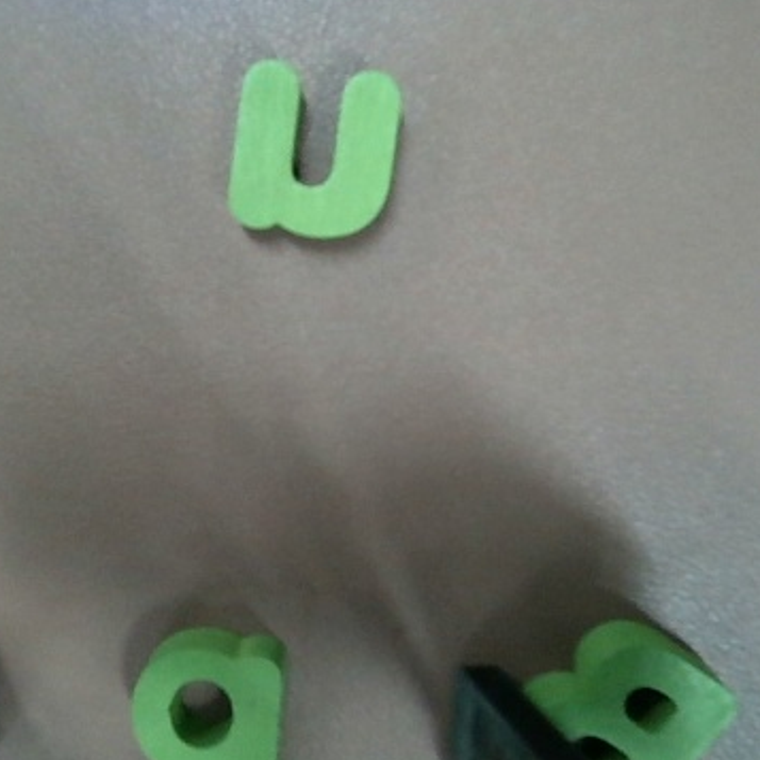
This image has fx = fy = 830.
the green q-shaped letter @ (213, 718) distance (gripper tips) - 2 cm
